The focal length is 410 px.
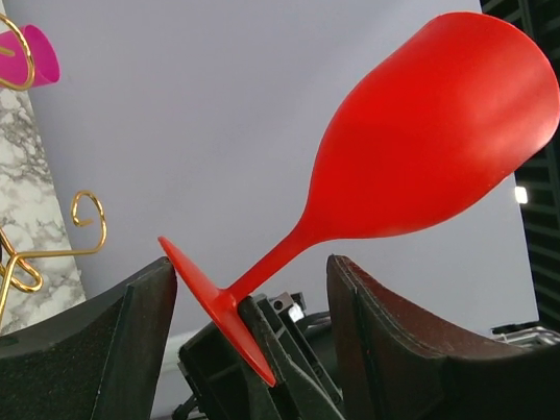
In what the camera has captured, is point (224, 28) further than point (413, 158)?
Yes

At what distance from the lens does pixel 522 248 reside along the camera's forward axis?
0.843 meters

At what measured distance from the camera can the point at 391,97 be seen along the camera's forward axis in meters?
0.164

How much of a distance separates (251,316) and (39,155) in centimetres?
80.1

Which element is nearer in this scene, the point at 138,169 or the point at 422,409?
the point at 422,409

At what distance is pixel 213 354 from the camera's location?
220mm

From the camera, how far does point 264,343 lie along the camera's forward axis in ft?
0.591

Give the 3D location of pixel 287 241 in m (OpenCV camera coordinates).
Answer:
(0.003, 0.013, 0.176)

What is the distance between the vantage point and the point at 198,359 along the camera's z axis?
22.2 centimetres

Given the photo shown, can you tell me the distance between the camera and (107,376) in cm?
8.2

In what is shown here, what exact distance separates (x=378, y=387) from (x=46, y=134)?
0.953 metres

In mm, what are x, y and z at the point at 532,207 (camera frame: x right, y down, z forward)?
(1564, -13, 2556)

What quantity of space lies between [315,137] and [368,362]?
79.2 centimetres

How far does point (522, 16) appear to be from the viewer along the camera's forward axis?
2.232 m

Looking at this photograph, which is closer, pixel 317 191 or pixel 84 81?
pixel 317 191

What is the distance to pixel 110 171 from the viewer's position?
2.840 ft

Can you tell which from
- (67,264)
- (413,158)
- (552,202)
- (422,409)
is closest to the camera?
(422,409)

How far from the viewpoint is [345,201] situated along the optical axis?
17.0cm

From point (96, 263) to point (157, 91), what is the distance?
1.296 ft

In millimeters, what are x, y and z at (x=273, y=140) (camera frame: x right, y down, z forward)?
(-13, -146, 857)

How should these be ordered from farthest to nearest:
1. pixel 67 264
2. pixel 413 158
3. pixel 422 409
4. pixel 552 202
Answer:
pixel 552 202 → pixel 67 264 → pixel 413 158 → pixel 422 409

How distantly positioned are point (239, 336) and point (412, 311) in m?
0.081

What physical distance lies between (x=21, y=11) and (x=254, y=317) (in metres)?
0.968
